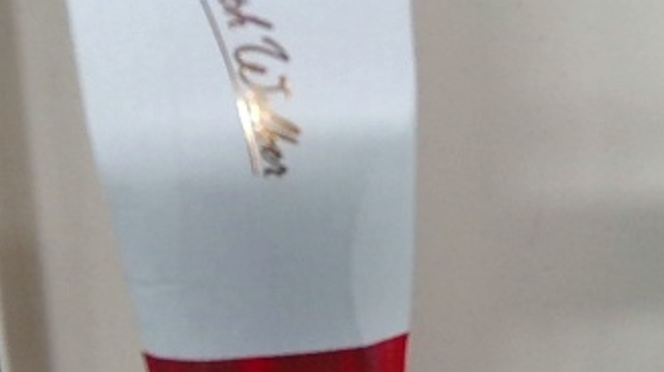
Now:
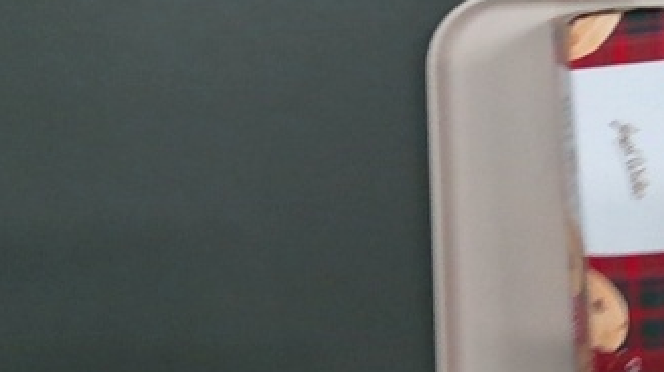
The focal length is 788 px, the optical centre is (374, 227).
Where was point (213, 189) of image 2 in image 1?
out of view
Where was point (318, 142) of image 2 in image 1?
out of view
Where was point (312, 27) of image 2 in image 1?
out of view
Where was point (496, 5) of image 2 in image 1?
out of view
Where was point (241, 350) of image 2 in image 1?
out of view
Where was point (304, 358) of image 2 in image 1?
out of view
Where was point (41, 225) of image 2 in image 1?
out of view
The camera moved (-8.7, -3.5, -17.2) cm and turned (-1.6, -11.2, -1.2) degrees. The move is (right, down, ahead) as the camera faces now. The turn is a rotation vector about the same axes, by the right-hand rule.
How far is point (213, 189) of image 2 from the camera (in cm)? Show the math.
Same point in image 1: out of view, so can't triangulate
Estimated depth ≈ 42.4 cm
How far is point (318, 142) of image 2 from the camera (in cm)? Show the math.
Same point in image 1: out of view, so can't triangulate
Estimated depth ≈ 40.7 cm
